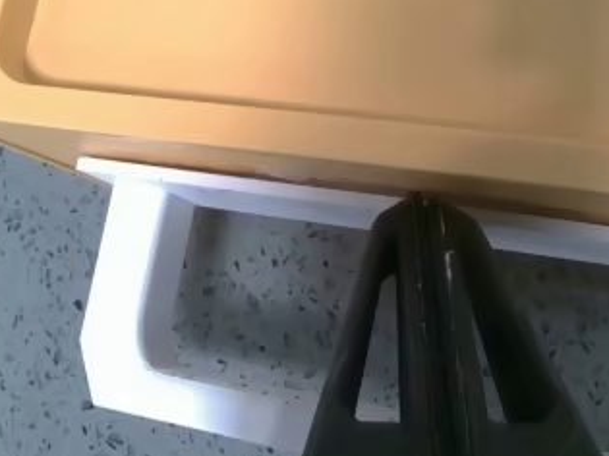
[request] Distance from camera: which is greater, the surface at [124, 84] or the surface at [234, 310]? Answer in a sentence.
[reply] Of the surface at [124, 84] and the surface at [234, 310], the one farther from the camera is the surface at [234, 310].
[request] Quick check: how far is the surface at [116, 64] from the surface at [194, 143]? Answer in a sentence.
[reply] Measured in 3D, the distance from the surface at [116, 64] to the surface at [194, 143] is 2.5 cm.
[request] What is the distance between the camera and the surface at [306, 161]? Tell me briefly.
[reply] The depth of the surface at [306, 161] is 11.1 cm.
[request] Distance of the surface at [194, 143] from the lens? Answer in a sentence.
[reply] The camera's distance to the surface at [194, 143] comes out to 11.4 cm.
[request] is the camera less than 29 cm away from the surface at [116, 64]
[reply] Yes
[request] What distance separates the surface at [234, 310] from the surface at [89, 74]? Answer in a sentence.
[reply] Measured point to point, the surface at [234, 310] and the surface at [89, 74] are 8.5 cm apart.
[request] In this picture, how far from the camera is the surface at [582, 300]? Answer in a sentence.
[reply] In camera coordinates, the surface at [582, 300] has a depth of 15.9 cm.
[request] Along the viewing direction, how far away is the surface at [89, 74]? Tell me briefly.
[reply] The scene depth at the surface at [89, 74] is 12.6 cm.
